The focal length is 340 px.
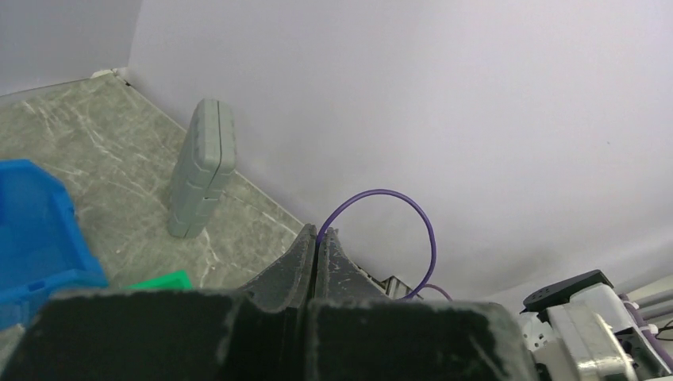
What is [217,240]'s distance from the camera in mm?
577

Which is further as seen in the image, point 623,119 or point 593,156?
point 593,156

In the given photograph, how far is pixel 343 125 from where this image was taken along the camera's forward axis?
0.603 m

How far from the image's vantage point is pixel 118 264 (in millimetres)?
469

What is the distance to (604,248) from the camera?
1.941 feet

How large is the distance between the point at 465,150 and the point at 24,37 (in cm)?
66.2

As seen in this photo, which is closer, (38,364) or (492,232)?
(38,364)

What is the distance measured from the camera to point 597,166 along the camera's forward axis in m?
0.515

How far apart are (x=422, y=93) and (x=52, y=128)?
1.885 ft

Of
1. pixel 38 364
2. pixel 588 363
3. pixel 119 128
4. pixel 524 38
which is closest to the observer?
pixel 38 364

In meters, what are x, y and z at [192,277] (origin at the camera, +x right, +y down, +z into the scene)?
(-0.214, 0.127, 0.510)

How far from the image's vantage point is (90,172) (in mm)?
518

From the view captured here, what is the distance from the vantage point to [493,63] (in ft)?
1.568

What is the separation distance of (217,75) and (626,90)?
63.4 cm

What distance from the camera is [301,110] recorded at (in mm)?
612

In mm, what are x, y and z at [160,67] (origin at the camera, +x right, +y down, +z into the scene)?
(-338, -241, 657)

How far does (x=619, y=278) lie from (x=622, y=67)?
0.396m
